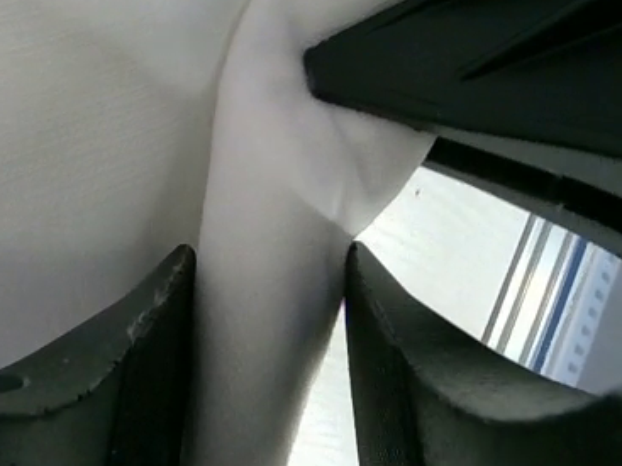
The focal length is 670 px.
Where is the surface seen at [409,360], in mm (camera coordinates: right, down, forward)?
(12, 16, 86)

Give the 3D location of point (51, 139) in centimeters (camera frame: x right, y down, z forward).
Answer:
(-5.0, -1.8, 12.3)

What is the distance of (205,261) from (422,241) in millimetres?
111

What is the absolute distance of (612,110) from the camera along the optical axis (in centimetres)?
11.4

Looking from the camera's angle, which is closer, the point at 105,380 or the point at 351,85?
the point at 105,380

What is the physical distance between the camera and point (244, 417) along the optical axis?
14.3cm

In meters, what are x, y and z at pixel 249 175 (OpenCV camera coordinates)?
(-0.013, -0.013, 0.144)

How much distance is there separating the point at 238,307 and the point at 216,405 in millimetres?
21

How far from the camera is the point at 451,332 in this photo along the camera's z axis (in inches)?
3.83

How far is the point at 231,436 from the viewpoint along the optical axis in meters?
0.143

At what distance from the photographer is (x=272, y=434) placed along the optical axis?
0.483ft

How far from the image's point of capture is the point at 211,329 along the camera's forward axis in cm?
14.3

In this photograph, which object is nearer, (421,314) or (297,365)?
(421,314)

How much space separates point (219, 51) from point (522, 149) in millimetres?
69

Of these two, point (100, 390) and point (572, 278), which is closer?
point (100, 390)

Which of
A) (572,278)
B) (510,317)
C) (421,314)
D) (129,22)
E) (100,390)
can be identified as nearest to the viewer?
(100,390)

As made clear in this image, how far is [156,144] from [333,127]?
0.039 meters

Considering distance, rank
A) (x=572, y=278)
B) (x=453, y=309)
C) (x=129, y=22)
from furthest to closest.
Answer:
(x=572, y=278) → (x=453, y=309) → (x=129, y=22)

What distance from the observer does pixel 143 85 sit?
0.135 meters

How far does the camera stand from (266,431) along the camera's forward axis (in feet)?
0.480

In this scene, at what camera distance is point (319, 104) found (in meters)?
0.148

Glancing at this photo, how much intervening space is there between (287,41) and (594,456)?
0.123 meters

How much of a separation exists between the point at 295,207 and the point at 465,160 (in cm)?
4.1
